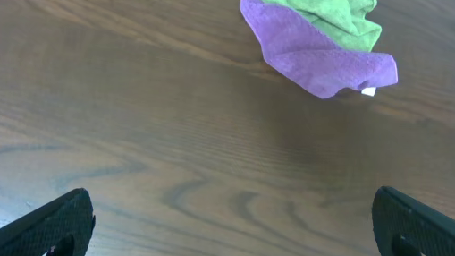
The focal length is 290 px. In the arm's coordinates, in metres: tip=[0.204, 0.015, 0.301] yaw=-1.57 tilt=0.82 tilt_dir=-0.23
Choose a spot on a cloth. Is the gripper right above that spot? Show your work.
Cloth: at (326, 68)
Where the gripper would land: (173, 211)
Offset right in the picture ≈ 0.212 m
Offset up in the picture ≈ 0.205 m
Picture right, in the arm's axes = (cos(yaw), sin(yaw)) = (cos(-1.57), sin(-1.57)) = (0.001, -1.000)
Picture up, in the arm's axes = (-sin(yaw), cos(yaw)) = (1.000, 0.001)
Move = offset right · picture right + offset up · picture up = 0.212 · (0.001, -1.000) + 0.205 · (1.000, 0.001) = (0.205, -0.212) m
Target = tip + move = (0.204, 0.015) + (0.205, -0.212) = (0.409, -0.197) m
Distance to move = √(0.205² + (-0.212)²) = 0.295 m
Lined up (within 0.02 m)? 0.295 ≥ 0.02, so no
